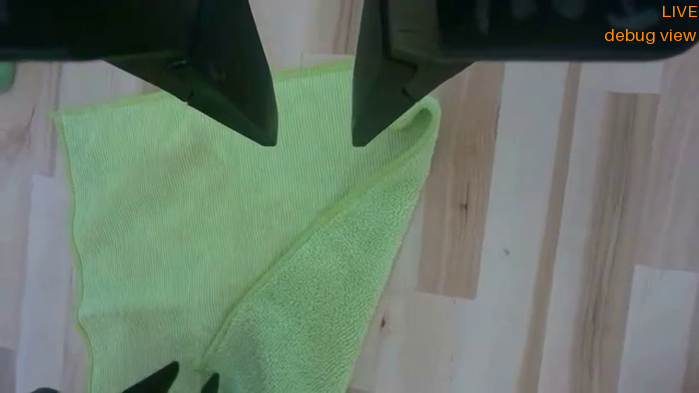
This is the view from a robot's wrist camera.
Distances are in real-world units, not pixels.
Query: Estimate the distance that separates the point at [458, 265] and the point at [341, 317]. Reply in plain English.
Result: The direct distance between the point at [458, 265] and the point at [341, 317] works out to 8.6 cm.
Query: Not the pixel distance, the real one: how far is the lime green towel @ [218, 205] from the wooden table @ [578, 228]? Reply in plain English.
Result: The segment joining the lime green towel @ [218, 205] and the wooden table @ [578, 228] has a length of 23.8 cm.
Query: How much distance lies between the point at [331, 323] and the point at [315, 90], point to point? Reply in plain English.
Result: From the point at [331, 323] to the point at [315, 90] it is 16.1 cm.
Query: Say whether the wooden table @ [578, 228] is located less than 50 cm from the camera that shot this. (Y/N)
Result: Y
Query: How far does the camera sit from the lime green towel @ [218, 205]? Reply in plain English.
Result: The lime green towel @ [218, 205] is at a depth of 25.7 cm.
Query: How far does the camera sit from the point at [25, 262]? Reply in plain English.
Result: The distance from the camera to the point at [25, 262] is 29.0 cm.
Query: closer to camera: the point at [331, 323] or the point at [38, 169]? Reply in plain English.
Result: Between the point at [38, 169] and the point at [331, 323], the nearer to the camera turns out to be the point at [331, 323].
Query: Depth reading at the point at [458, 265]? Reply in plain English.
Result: The camera sees the point at [458, 265] at a depth of 22.7 cm.
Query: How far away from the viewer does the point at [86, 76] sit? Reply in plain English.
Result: Along the camera's viewing axis, the point at [86, 76] is 27.7 cm out.
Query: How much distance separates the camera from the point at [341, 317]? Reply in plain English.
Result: In camera coordinates, the point at [341, 317] has a depth of 24.2 cm.
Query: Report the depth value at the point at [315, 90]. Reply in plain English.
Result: The depth of the point at [315, 90] is 24.3 cm.
